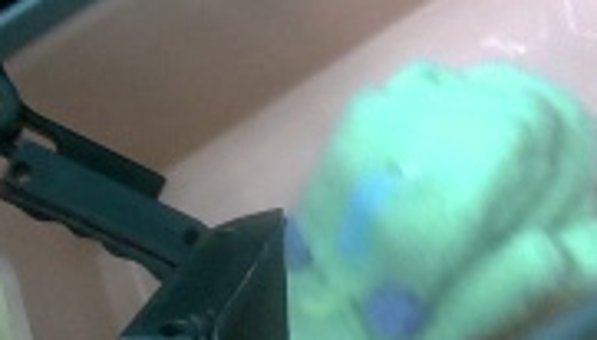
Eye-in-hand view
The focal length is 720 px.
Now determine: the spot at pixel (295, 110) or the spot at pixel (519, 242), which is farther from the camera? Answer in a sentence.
In terms of distance to the camera, between the spot at pixel (295, 110) and the spot at pixel (519, 242) the larger belongs to the spot at pixel (295, 110).

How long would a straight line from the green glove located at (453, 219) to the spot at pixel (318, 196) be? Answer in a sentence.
The 3D distance between the green glove located at (453, 219) and the spot at pixel (318, 196) comes to 1.8 inches.

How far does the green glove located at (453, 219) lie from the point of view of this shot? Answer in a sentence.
The picture puts the green glove located at (453, 219) at a depth of 7.3 inches.

